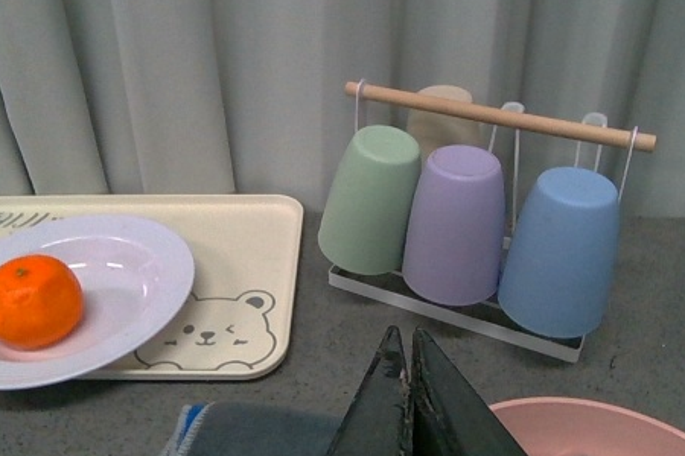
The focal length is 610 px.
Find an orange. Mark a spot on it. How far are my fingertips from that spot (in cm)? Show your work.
Where the fingertips would meet: pixel (387, 342), depth ≈ 10.0 cm
Orange: pixel (32, 298), depth ≈ 46.6 cm
Forward = object depth - fingertip depth = 46.6 - 10.0 = 36.6 cm
Right of the fingertips ≈ -24.5 cm
Down from the fingertips ≈ 4.9 cm
Distance = √(forward² + right² + down²) = √(36.6² + (-24.5)² + 4.9²) = 44.3 cm
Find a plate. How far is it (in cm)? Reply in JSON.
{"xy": [133, 277], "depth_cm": 57.5}
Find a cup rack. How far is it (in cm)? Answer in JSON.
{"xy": [545, 123], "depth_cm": 46.5}
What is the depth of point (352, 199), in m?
0.472
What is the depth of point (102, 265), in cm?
59.1
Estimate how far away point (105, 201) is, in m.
0.692
